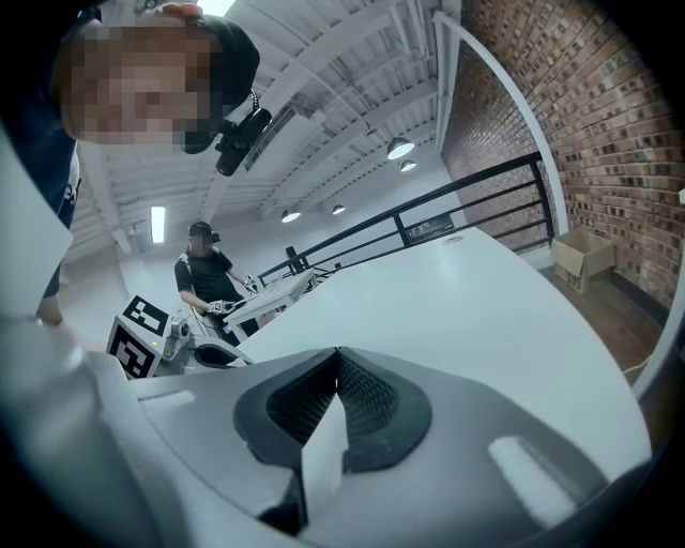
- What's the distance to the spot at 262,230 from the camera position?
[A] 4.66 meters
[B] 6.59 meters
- A
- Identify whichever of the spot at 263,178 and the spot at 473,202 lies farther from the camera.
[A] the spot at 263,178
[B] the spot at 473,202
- A
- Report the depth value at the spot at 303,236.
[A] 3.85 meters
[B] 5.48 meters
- B
